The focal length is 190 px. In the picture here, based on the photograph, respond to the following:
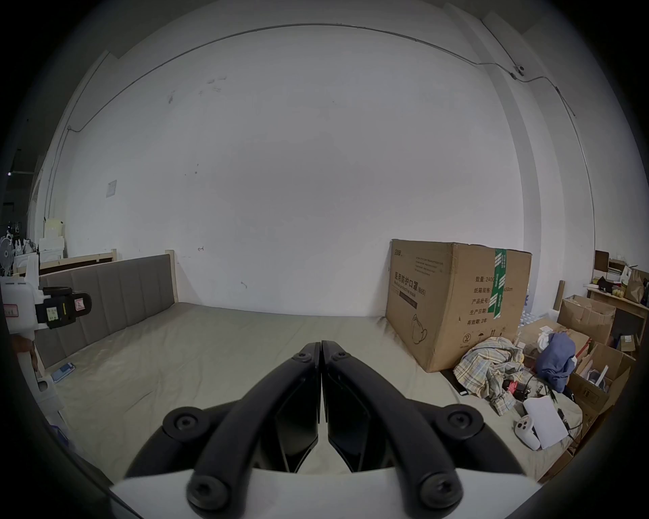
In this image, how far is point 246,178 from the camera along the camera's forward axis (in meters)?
1.093

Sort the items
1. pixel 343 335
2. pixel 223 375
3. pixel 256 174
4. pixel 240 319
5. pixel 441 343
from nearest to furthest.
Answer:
pixel 223 375
pixel 441 343
pixel 343 335
pixel 240 319
pixel 256 174

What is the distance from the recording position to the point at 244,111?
1.031 m

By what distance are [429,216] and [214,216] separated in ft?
4.638

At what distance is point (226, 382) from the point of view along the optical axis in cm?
50.1

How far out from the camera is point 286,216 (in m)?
1.125

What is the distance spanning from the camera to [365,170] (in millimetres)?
1094

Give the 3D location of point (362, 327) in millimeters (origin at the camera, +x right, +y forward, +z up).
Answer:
(210, 1011, -376)

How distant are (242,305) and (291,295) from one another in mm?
351

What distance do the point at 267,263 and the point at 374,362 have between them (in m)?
0.826

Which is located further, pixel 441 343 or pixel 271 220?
pixel 271 220

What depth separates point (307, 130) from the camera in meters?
1.062

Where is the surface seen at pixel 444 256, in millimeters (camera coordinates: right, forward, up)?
(417, 586, 11)

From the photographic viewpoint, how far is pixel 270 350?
73.8 cm

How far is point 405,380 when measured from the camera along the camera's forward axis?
55.8 centimetres

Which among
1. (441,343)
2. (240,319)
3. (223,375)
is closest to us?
(223,375)

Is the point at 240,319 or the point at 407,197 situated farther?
the point at 407,197

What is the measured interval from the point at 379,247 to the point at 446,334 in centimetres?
68.2

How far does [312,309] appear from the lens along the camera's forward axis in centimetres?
118.9

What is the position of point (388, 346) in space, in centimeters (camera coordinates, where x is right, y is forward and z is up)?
(29.9, 81.3, -40.4)

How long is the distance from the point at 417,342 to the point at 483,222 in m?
1.114

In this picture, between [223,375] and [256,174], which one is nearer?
[223,375]

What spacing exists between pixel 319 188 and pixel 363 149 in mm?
391
